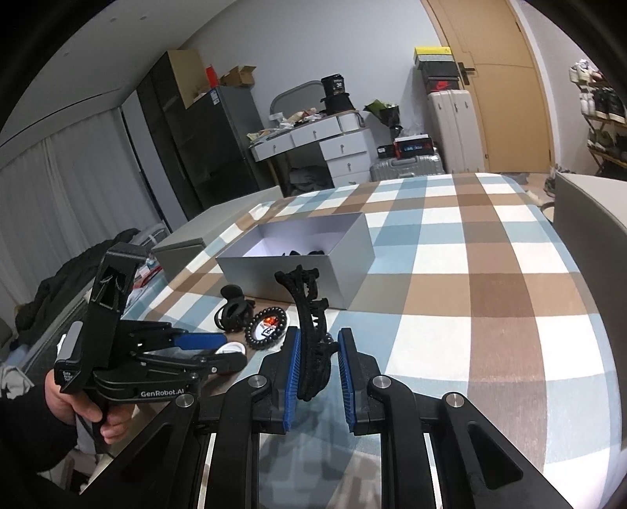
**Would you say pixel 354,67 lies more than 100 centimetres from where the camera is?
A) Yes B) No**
A

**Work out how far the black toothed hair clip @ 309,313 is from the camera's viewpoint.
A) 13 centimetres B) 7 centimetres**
A

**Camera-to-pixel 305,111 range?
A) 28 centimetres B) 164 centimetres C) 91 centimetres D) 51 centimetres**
B

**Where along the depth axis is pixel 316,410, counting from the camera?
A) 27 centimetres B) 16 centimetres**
B

